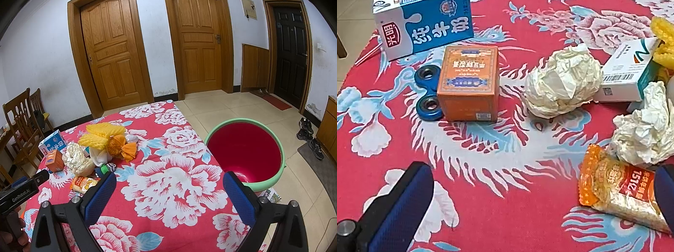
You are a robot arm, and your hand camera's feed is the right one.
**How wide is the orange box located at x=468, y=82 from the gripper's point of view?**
47 mm.

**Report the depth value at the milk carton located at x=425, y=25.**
304 mm.

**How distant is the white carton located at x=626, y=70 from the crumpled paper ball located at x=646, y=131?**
94 mm.

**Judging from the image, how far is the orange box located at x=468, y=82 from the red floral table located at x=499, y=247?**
121 mm.

